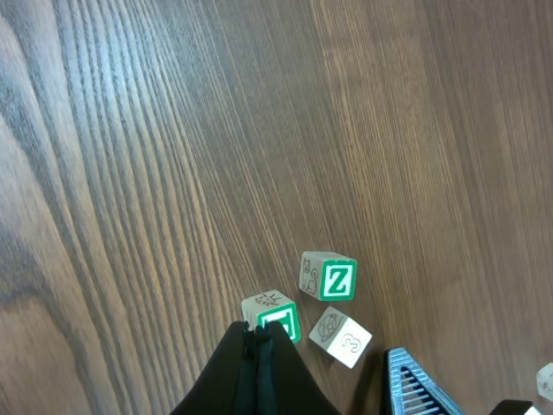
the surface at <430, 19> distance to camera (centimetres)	32.6
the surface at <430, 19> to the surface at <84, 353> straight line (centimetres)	37.3
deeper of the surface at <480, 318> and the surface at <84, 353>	surface at <480, 318>
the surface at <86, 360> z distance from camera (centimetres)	23.2
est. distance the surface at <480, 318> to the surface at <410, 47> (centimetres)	27.4
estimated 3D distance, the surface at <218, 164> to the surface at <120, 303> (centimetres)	11.3
